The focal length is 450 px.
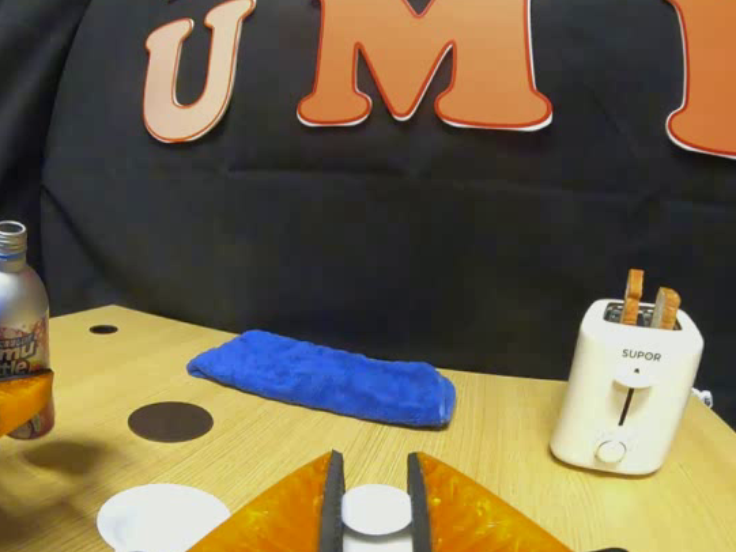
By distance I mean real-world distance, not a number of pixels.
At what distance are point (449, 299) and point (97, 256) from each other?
79.5cm

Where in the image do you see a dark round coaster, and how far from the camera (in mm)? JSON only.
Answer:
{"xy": [170, 422], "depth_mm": 428}

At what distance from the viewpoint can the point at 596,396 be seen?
0.329m

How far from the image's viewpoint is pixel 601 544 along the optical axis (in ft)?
0.762

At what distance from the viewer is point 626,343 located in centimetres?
31.0

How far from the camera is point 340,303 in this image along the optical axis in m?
0.659

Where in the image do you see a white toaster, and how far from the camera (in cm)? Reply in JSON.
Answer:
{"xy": [625, 385], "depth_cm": 30.7}

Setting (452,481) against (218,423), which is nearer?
(452,481)

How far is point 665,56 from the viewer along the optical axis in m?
0.374

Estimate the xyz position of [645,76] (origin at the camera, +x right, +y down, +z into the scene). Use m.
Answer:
(0.338, -0.273, 0.396)

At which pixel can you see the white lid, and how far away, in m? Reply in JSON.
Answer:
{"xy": [377, 513], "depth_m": 0.109}

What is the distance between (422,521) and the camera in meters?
0.100

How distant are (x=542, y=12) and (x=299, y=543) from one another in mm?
621

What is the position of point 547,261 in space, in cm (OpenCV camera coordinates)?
(23.0, -2.0, 52.3)

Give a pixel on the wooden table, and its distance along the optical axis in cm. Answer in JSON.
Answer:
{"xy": [667, 529], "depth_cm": 22.6}

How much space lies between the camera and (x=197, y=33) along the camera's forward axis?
690mm

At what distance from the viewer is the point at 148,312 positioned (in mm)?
831

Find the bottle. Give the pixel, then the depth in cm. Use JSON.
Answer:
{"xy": [8, 324], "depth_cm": 20.8}

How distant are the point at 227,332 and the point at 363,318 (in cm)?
27.3

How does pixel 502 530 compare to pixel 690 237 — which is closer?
pixel 502 530

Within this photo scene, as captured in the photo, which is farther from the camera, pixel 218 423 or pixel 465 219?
pixel 465 219

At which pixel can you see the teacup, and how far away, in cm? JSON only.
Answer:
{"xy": [161, 518], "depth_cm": 20.0}

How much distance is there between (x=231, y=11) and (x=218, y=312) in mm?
647
